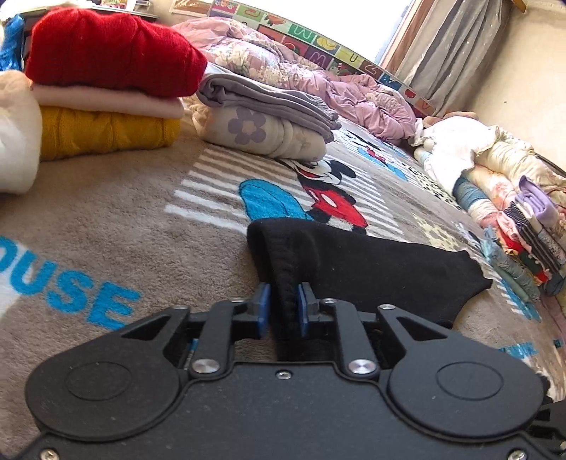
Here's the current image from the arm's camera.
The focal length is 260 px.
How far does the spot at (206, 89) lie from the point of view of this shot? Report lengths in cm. It's 27.4 centimeters away.
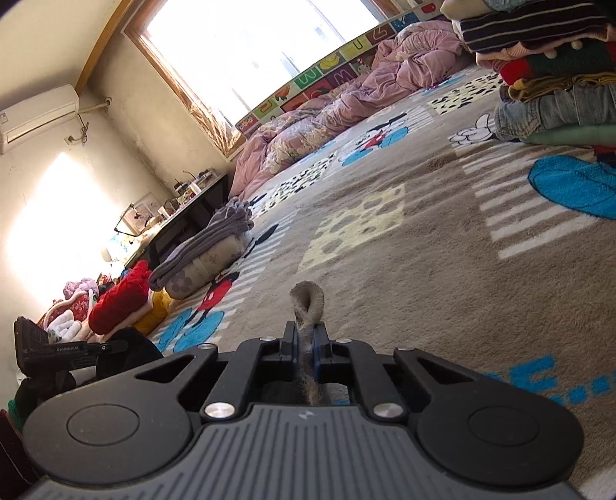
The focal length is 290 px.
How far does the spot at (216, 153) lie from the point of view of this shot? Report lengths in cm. It's 204.6 centimeters away.
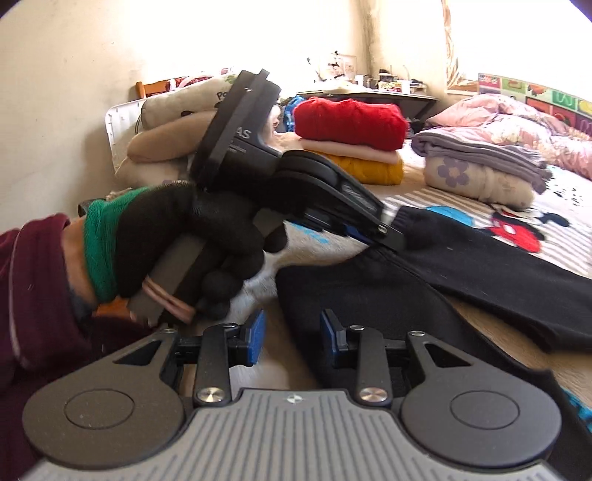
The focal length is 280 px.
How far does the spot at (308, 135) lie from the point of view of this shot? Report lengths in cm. It's 44.4 centimeters away.
